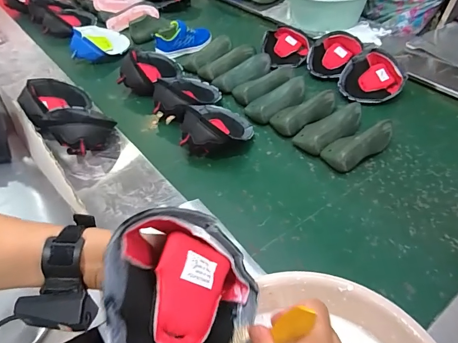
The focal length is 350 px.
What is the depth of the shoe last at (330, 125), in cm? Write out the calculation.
Edges: (293, 144), (361, 104)
Real size ≈ 18.9 cm
Apparent size = √((361 − 293)² + (144 − 104)²) = 79 px
Distance = focal length × real size / apparent size = 350 × 18.9 / 79 = 83.7 cm
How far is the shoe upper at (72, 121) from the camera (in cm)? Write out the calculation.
Edges: (26, 82), (105, 146)
Real size ≈ 24.6 cm
Apparent size = √((105 − 26)² + (146 − 82)²) = 102 px
Distance = focal length × real size / apparent size = 350 × 24.6 / 102 = 84.4 cm
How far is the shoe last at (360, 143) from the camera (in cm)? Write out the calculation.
Edges: (325, 162), (392, 122)
Real size ≈ 18.0 cm
Apparent size = √((392 − 325)² + (162 − 122)²) = 78 px
Distance = focal length × real size / apparent size = 350 × 18.0 / 78 = 80.8 cm
